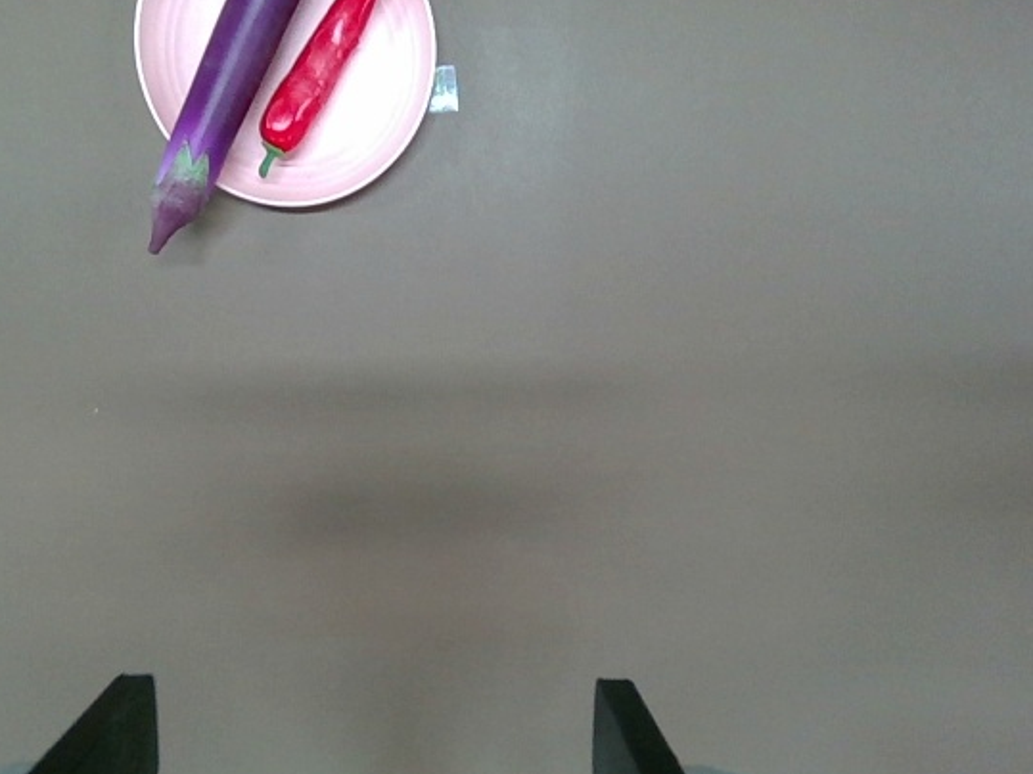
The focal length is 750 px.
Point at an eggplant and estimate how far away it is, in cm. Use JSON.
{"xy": [232, 79], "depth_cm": 46.6}
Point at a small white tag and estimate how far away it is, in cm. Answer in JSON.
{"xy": [443, 89], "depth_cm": 51.5}
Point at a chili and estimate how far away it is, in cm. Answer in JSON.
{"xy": [328, 50], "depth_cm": 48.5}
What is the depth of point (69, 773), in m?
0.12
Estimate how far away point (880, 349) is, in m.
0.56
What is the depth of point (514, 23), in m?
0.51
